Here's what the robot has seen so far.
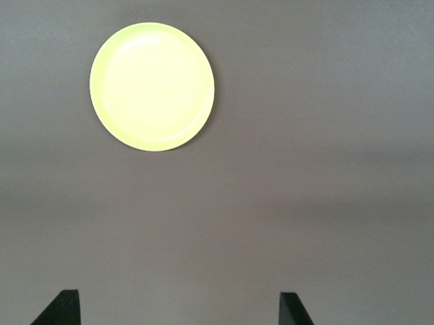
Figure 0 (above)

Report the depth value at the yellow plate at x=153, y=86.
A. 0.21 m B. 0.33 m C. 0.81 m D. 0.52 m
D

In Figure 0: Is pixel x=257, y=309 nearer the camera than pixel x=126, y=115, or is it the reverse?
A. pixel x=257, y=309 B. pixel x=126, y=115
B

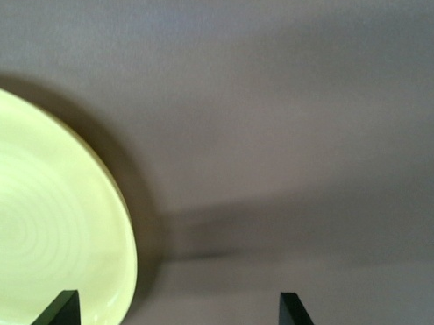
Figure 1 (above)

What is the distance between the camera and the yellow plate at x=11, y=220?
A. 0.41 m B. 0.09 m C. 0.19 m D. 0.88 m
C

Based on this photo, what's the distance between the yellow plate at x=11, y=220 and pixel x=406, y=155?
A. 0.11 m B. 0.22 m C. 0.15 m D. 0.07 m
B

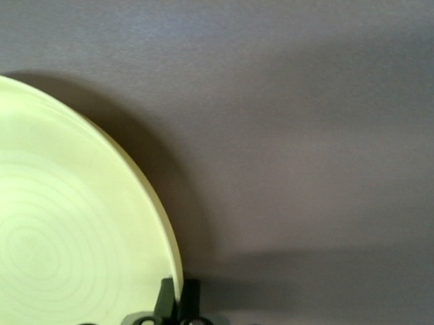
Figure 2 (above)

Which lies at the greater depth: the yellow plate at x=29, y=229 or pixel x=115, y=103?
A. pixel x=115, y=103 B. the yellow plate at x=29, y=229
B

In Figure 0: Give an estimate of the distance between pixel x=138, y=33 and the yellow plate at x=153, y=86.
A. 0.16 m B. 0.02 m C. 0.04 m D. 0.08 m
D

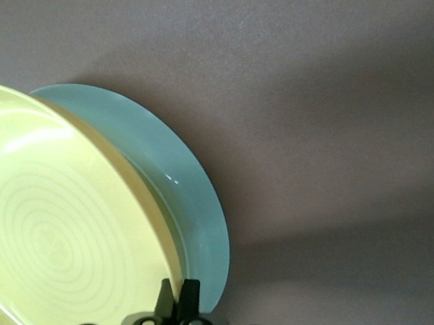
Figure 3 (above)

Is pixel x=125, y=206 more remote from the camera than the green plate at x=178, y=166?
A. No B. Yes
A

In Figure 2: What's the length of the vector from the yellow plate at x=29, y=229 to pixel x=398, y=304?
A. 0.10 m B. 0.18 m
B

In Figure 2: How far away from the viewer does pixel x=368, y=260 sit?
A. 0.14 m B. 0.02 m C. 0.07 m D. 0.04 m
A

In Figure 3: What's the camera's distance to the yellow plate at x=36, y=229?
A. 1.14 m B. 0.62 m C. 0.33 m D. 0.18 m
D

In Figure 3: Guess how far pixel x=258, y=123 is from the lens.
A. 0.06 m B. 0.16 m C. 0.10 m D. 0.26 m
B

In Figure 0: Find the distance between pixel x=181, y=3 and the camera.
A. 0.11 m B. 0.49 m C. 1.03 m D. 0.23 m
B

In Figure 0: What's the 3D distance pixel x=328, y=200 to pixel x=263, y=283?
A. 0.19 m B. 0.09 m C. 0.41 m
A

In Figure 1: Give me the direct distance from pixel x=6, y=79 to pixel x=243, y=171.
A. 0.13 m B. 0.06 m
A

